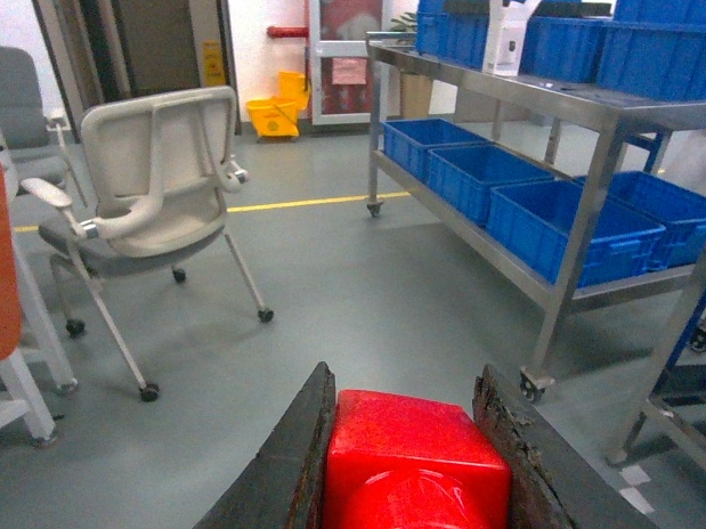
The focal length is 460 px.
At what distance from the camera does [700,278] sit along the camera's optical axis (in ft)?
3.118

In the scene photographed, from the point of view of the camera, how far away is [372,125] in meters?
2.396

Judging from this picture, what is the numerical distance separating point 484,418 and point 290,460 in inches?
1.55

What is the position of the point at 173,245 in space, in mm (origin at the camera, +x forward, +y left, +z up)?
(1331, 518, 53)

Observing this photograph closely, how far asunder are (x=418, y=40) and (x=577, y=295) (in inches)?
57.58

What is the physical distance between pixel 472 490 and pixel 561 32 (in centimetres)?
166.7

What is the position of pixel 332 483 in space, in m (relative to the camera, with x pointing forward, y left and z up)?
(0.079, 0.004, -0.039)

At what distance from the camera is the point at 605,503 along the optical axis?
0.062m

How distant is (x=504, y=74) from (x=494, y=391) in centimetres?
162.9

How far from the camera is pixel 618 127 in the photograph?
100.1cm

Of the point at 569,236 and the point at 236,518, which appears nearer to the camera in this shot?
the point at 236,518

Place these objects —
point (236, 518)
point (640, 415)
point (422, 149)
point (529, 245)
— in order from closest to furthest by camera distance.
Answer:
point (236, 518) → point (640, 415) → point (529, 245) → point (422, 149)

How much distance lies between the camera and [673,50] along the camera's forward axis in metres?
1.149

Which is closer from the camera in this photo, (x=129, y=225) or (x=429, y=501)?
(x=429, y=501)

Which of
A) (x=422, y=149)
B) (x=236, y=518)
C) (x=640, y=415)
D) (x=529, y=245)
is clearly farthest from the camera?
(x=422, y=149)

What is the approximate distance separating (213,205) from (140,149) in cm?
35.4

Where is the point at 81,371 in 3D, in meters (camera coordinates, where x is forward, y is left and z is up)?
(1.518, 0.900, -0.355)

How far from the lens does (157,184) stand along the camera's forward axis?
3.908 ft

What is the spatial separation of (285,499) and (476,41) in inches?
72.14

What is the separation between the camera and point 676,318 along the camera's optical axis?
39.27 inches

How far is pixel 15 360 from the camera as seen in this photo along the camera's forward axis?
3.787ft

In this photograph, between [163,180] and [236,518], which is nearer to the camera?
[236,518]

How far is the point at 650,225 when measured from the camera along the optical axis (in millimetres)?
1362
